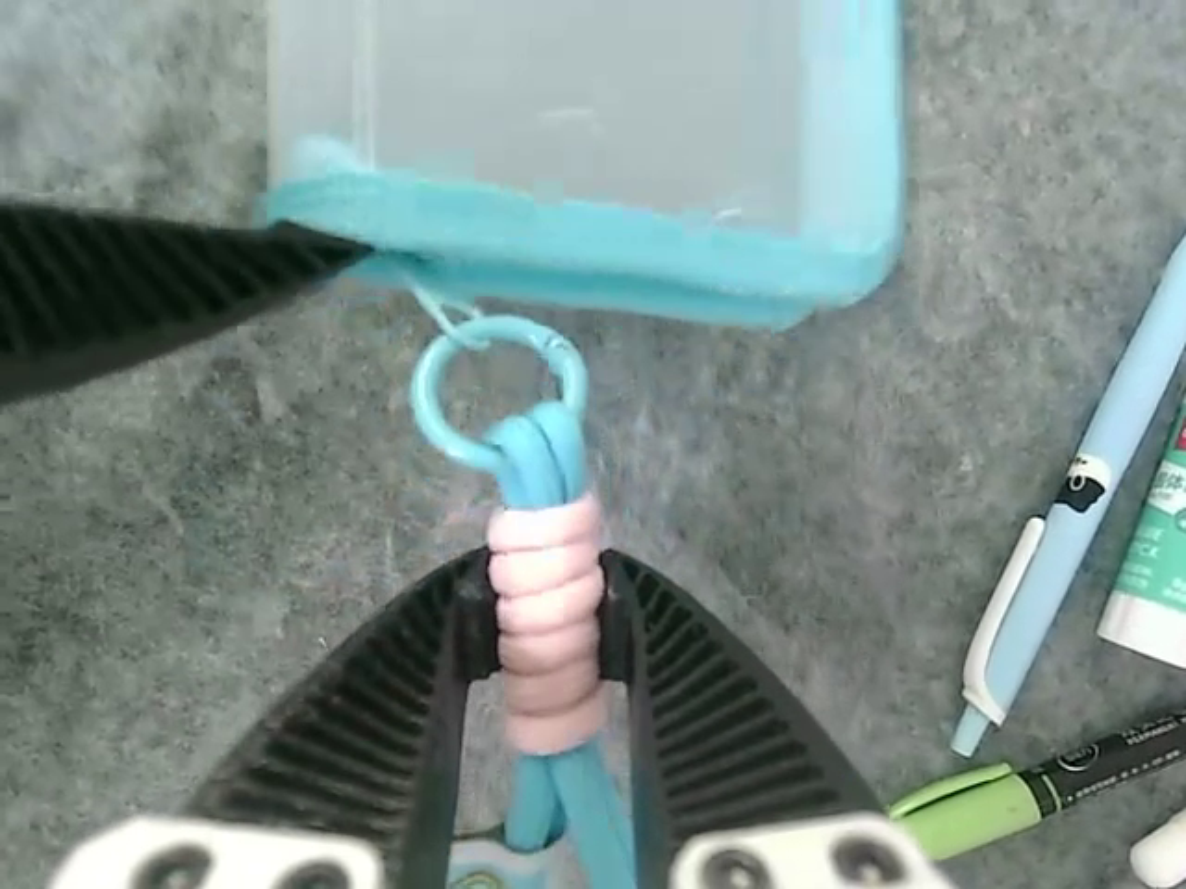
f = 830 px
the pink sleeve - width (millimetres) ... 15
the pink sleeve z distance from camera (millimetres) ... 122
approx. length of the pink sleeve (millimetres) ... 35
